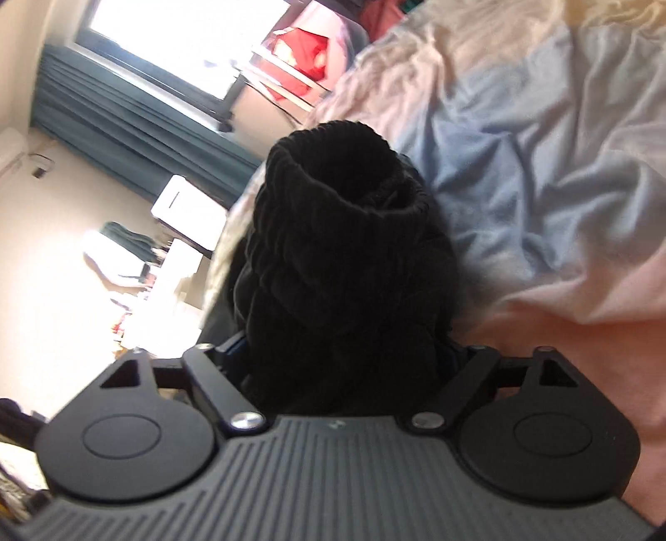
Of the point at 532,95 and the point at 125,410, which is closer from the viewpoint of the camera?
the point at 125,410

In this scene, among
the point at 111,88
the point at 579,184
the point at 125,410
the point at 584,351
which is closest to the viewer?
the point at 125,410

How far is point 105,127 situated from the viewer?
1527 millimetres

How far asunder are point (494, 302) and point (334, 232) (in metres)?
0.112

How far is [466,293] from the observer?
0.181m

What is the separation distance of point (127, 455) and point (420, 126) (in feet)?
1.104

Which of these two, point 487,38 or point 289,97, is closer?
point 487,38

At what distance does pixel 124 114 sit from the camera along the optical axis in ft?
4.842

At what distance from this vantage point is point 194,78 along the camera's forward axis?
1574mm

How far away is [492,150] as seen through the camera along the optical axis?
0.662 feet

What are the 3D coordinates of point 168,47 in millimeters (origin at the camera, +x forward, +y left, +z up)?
(1390, 1071, 1327)

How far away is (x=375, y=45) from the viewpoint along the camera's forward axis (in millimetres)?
514

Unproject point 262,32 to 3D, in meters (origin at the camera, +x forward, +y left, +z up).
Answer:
(1.419, 0.449, 1.325)

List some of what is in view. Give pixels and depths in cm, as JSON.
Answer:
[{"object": "black pants", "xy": [341, 249], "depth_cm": 10.3}]

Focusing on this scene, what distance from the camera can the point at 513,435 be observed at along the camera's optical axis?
0.154ft

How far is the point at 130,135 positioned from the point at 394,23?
175.0 centimetres

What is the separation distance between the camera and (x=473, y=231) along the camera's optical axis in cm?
19.9

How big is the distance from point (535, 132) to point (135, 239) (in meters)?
2.104
